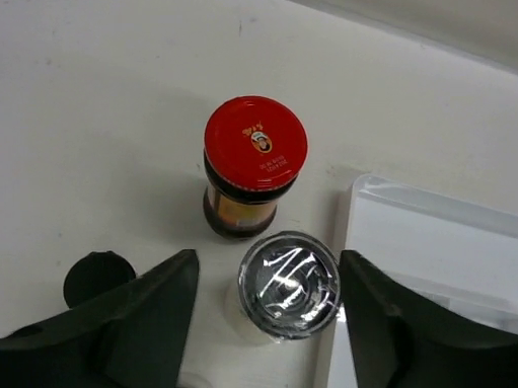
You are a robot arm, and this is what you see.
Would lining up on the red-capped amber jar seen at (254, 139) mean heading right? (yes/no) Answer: No.
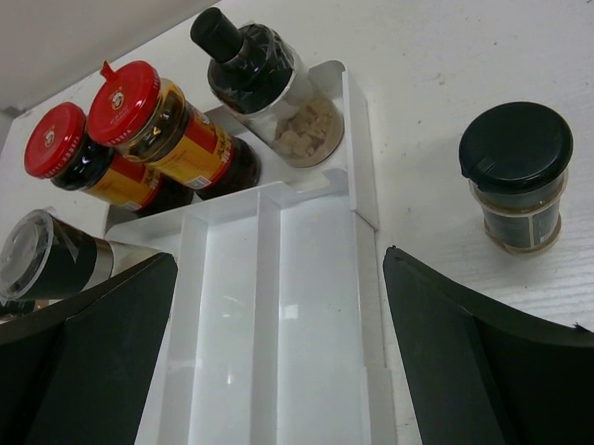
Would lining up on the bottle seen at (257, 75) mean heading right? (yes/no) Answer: No.
